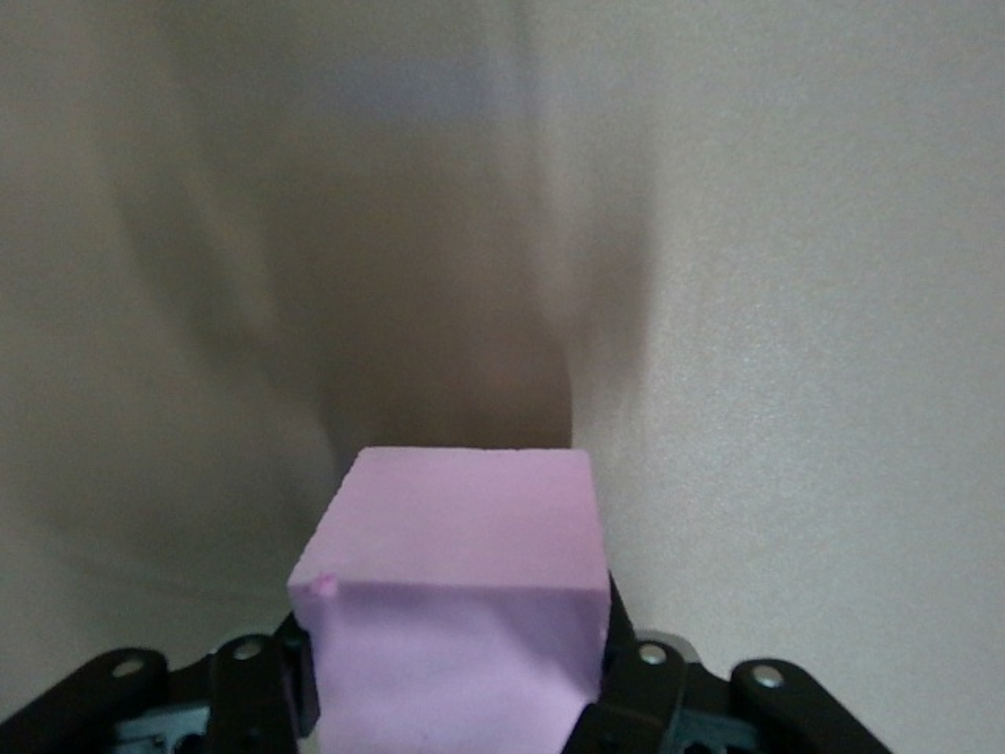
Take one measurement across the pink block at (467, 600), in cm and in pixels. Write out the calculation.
Actual size ≈ 6.1 cm
Edge pixels: (292, 600), (608, 600)
Apparent size = 608 - 292 = 316 px
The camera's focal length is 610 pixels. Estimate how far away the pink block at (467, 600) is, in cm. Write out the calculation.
Depth = focal length · actual size / apparent size = 610 · 6.1 / 316 = 11.8 cm
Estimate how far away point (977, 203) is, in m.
0.145
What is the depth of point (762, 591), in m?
0.195
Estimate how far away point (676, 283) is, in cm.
16.1
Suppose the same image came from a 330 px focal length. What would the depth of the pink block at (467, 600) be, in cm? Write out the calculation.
Depth = focal length · actual size / apparent size = 330 · 6.1 / 316 = 6.4 cm
